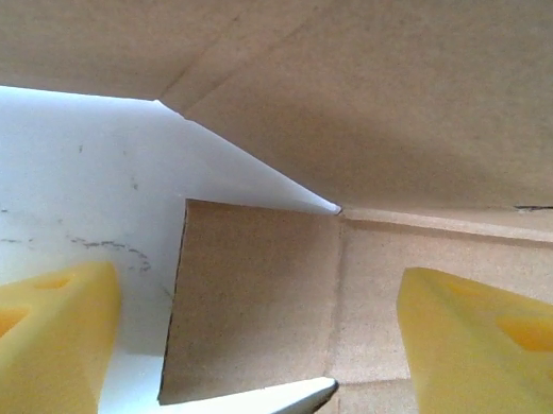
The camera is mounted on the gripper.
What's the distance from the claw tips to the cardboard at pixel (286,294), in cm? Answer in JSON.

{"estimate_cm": 1.8}

